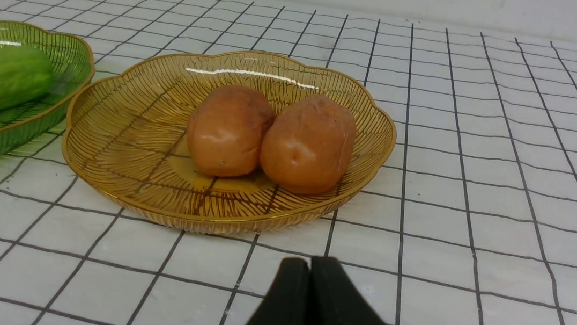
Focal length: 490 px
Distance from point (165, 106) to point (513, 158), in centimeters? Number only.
32.4
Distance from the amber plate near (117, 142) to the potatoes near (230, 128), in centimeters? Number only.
11.4
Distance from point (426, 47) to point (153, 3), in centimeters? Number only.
40.5
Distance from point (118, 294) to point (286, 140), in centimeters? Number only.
14.2
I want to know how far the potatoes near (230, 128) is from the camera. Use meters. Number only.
0.346
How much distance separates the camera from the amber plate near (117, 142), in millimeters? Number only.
403
